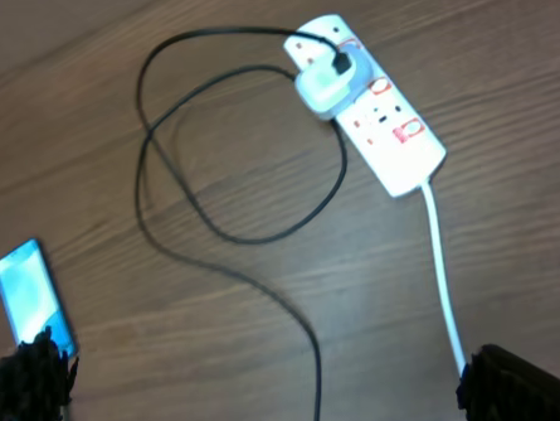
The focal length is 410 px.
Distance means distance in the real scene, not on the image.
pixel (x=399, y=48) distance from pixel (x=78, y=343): 493 millimetres
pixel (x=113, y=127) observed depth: 511 millimetres
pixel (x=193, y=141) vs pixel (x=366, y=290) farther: Pixel (x=193, y=141)
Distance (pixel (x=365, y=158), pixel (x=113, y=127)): 318 millimetres
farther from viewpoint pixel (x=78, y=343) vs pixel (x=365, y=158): Pixel (x=78, y=343)
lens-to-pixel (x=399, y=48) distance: 426 millimetres
